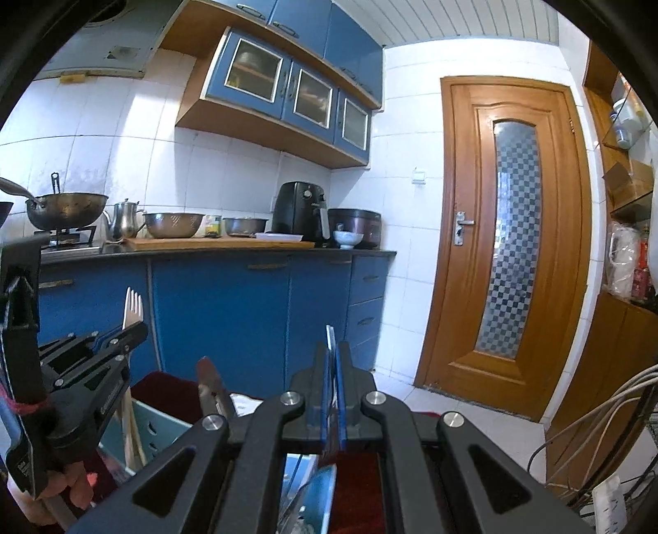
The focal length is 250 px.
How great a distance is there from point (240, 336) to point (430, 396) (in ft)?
3.85

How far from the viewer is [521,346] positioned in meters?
1.03

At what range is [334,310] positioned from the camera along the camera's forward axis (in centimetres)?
112.3

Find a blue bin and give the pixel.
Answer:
(313,493)

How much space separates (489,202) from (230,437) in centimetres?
141.9

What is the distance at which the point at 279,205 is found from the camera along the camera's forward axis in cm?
116.4

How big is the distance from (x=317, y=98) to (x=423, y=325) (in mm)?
1386

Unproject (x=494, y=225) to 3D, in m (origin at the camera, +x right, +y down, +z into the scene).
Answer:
(0.855, -0.310, 1.082)

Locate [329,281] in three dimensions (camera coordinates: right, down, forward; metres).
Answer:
(-0.003, -0.017, 1.052)

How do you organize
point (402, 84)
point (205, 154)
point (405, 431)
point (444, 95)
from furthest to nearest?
point (402, 84), point (444, 95), point (205, 154), point (405, 431)

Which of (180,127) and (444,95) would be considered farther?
(444,95)

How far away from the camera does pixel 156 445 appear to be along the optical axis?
0.498ft

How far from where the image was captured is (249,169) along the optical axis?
3.880 ft

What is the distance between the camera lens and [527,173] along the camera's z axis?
91.9 cm

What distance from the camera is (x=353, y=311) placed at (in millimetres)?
1247

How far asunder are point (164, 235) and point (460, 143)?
57.91 inches

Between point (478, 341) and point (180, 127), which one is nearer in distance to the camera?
point (180, 127)

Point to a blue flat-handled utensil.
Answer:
[330,341]

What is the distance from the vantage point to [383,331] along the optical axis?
1.55m
